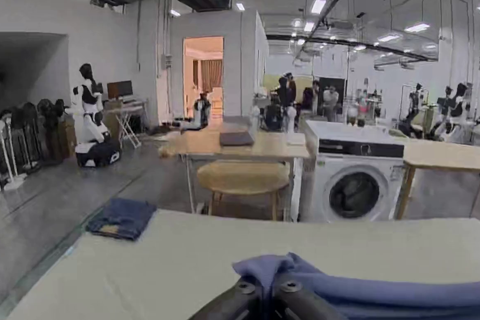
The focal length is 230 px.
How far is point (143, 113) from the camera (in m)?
5.137
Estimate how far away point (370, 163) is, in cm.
132.3
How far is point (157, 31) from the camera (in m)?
4.774
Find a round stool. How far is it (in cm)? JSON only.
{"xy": [221, 177], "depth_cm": 178.0}
